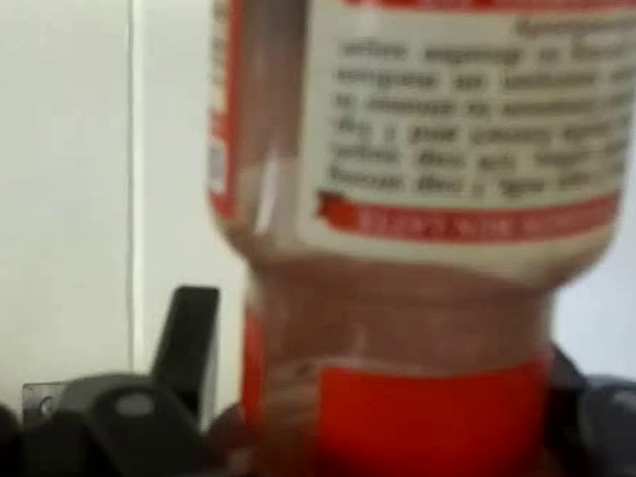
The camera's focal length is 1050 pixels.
lens-to-bottle located at (461, 3) distance: 10 centimeters
lens-to-point at (323, 393) distance: 12 centimeters
lens-to-point at (13, 201) distance: 43 centimeters
lens-to-point at (444, 25) distance: 10 centimeters
